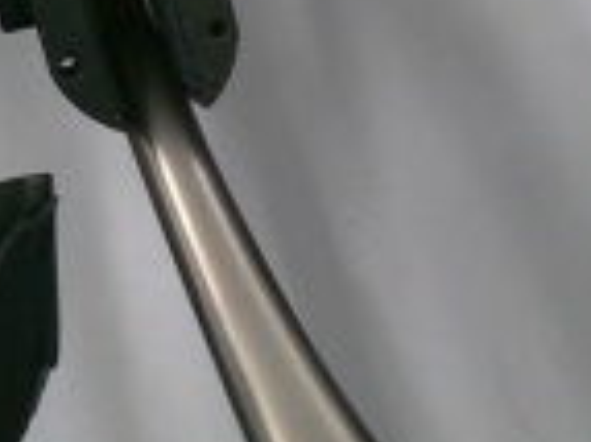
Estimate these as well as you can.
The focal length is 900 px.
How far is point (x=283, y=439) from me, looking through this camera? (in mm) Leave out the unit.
122
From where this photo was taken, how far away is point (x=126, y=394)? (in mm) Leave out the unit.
188
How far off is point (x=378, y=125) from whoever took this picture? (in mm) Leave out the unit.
218
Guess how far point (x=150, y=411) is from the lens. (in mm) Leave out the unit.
186
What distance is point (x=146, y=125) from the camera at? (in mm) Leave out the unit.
140
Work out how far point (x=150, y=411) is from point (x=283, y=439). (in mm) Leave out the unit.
71
